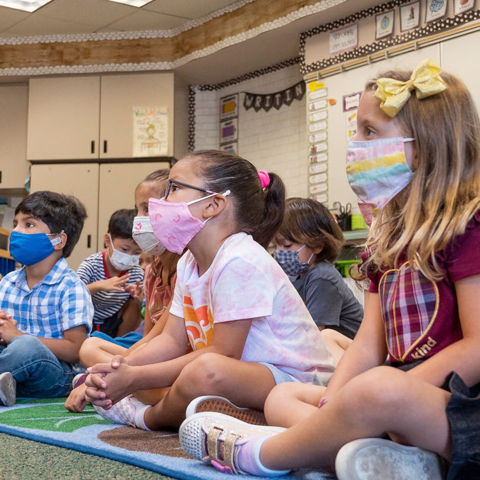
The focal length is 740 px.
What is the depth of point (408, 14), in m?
4.79
